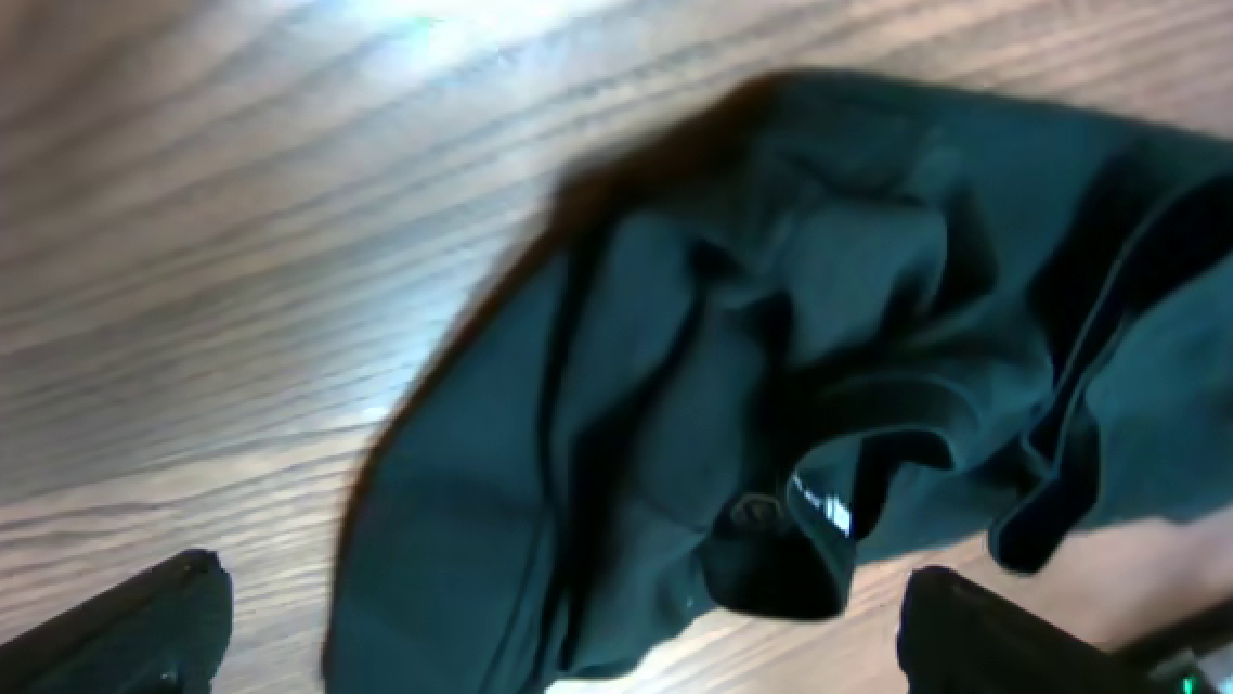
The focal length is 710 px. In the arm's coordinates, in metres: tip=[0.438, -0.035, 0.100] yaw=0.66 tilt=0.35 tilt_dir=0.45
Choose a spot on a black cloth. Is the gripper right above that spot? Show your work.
Black cloth: pixel (898, 339)
Where the gripper would land: (427, 271)
Offset right in the image ≈ 0.114 m
Offset up in the image ≈ -0.015 m
Image right, in the arm's axes = (cos(yaw), sin(yaw)) = (cos(0.66), sin(0.66)) = (0.790, 0.613)
Image up, in the arm's axes = (-sin(yaw), cos(yaw)) = (-0.613, 0.790)
Move = offset right × image right + offset up × image up = 0.114 × (0.790, 0.613) + (-0.015) × (-0.613, 0.790) = (0.099, 0.058) m
New position = tip + move = (0.438, -0.035) + (0.099, 0.058) = (0.537, 0.023) m
Length of the move = √(0.099² + 0.058²) = 0.115 m
Lined up (within 0.02 m)? 0.115 ≥ 0.02, so no
